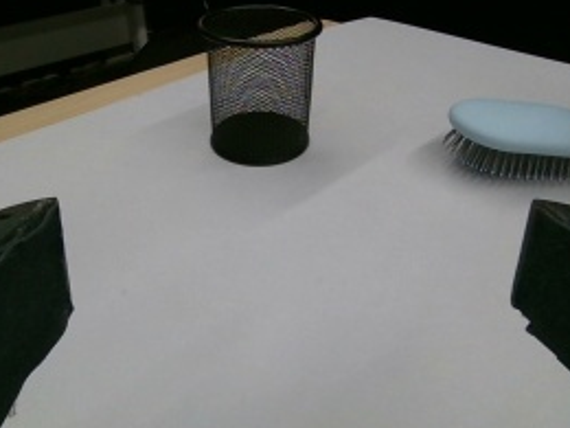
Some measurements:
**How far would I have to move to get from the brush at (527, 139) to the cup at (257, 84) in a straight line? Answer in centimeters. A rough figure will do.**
approximately 20 cm

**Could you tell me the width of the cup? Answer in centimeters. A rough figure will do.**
approximately 7 cm

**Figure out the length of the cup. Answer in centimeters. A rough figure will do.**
approximately 13 cm

